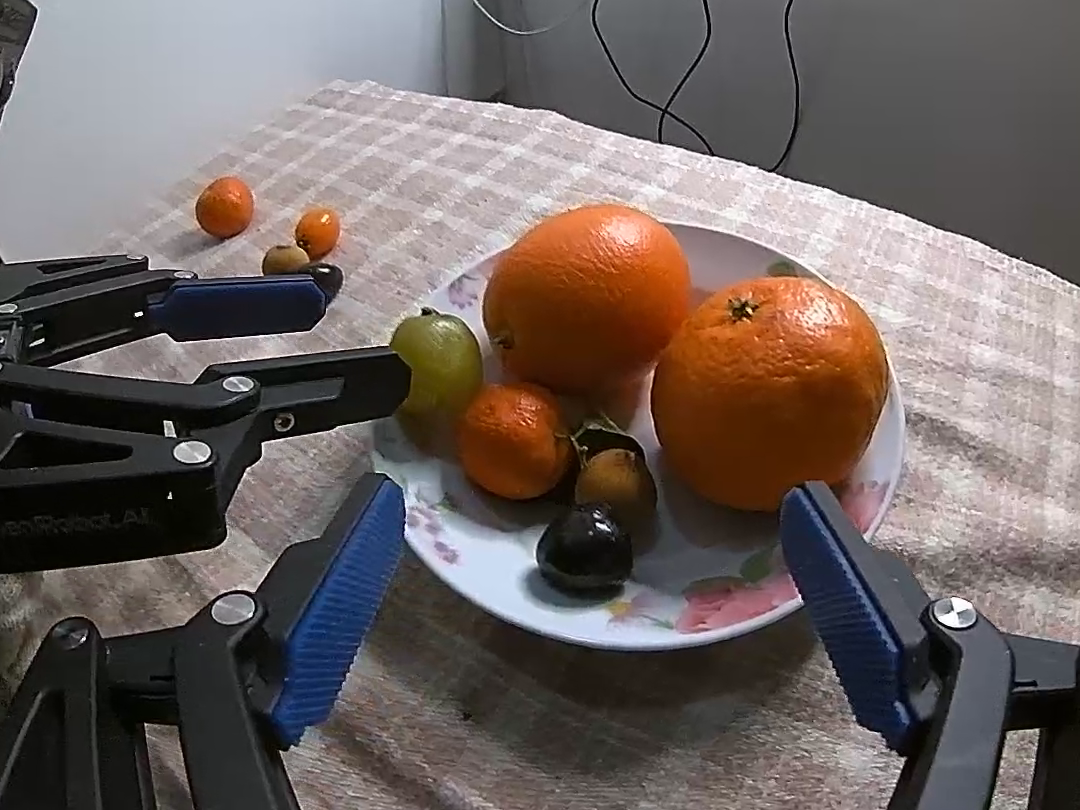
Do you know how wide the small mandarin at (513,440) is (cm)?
3.6 centimeters
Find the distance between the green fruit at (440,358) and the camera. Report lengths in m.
0.188 meters
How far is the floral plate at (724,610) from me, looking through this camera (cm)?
14.8 centimeters
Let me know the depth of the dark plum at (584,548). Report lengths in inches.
6.2 inches
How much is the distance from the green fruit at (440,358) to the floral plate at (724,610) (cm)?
11.2 centimeters
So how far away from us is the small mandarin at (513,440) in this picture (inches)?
7.1 inches
